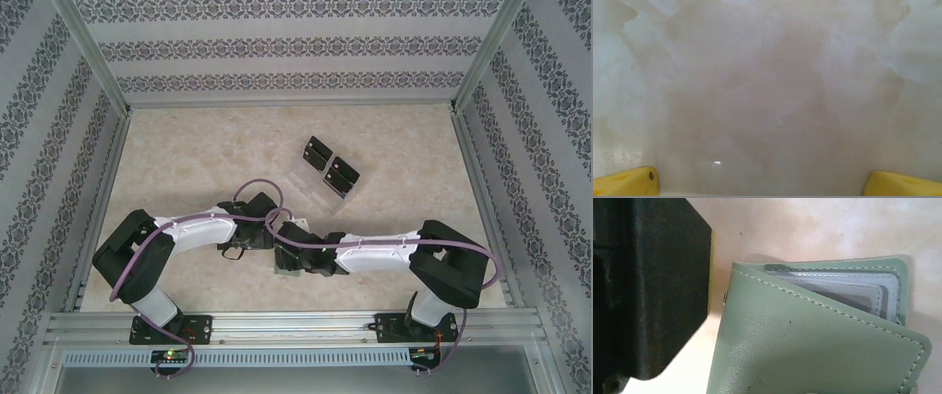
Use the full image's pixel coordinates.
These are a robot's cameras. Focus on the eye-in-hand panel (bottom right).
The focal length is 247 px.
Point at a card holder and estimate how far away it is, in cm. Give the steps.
Location: (817, 354)
Opposite edges: (710, 370), (926, 361)
Apparent size = √((926 - 710)² + (370 - 361)²) = 216 px
Real size ≈ 8.3 cm
Distance from the camera = focal length × real size / apparent size = 247 × 8.3 / 216 = 9.5 cm
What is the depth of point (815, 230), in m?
0.108
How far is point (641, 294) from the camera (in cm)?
6.7
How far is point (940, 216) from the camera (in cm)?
9.3
